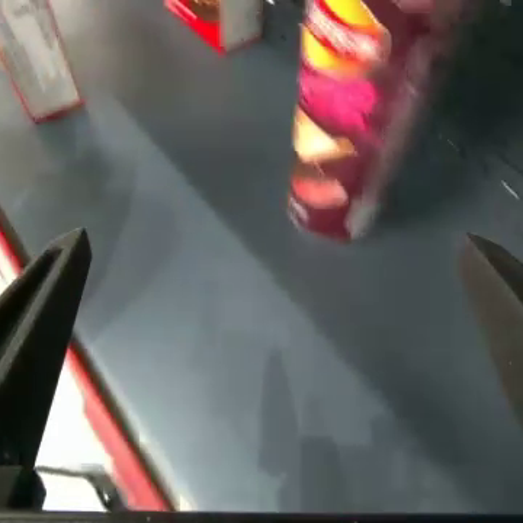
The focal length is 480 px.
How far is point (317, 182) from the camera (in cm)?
28.7
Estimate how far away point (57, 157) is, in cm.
39.2
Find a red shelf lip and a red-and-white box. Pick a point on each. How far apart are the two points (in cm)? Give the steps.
Red shelf lip: at (146, 496), depth ≈ 28.2 cm
Red-and-white box: at (16, 22), depth ≈ 34.0 cm
Gap across the image ≈ 32.8 cm
Depth gap = 34.0 − 28.2 = 5.8 cm
Total distance = √(gap across the image² + depth gap²) = √(32.8² + 5.8²) = 33.3 cm
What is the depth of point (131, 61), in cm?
43.9
